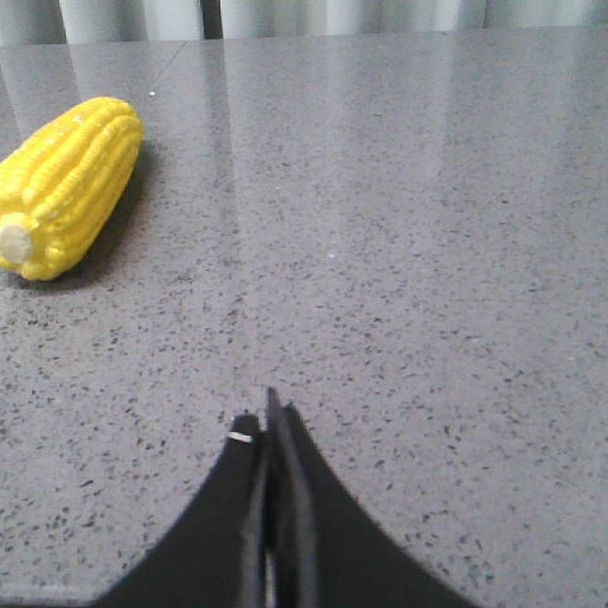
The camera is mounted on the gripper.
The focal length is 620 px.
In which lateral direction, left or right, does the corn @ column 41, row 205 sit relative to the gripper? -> left
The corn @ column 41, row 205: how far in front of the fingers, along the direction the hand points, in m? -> ~0.143 m
